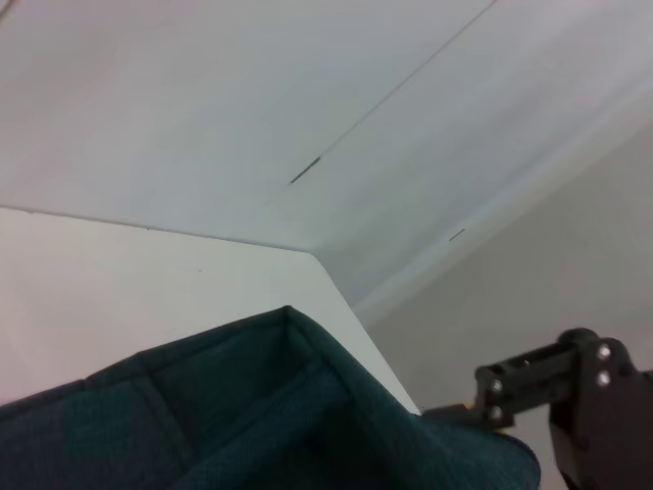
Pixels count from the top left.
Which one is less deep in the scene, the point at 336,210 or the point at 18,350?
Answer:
point at 18,350
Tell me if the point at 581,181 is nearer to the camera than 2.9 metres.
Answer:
Yes.
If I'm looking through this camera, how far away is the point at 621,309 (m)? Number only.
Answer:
1.36
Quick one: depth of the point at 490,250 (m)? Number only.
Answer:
1.45
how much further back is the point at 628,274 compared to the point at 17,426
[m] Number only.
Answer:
1.05
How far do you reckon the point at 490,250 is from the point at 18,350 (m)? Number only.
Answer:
1.22
